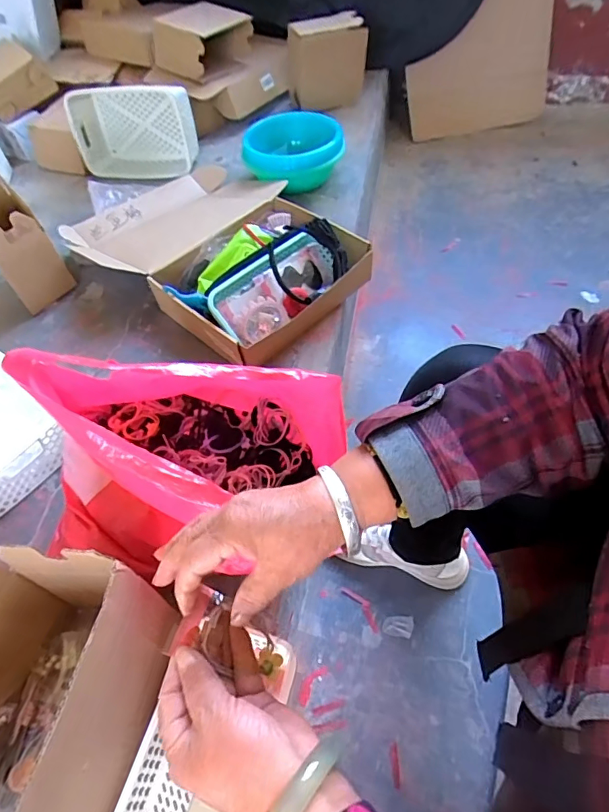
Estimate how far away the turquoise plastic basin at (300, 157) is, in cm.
114.9
